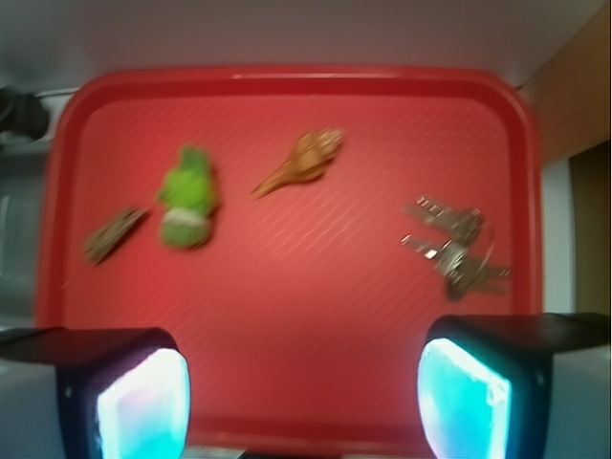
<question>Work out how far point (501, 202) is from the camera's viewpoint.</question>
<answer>25.1 cm</answer>
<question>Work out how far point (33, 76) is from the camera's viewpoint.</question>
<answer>28.6 cm</answer>
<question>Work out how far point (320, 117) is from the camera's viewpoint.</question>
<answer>26.6 cm</answer>
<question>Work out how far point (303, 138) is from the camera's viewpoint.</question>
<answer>24.2 cm</answer>
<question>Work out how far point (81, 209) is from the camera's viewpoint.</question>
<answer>27.6 cm</answer>
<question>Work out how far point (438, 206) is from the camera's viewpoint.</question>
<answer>25.3 cm</answer>
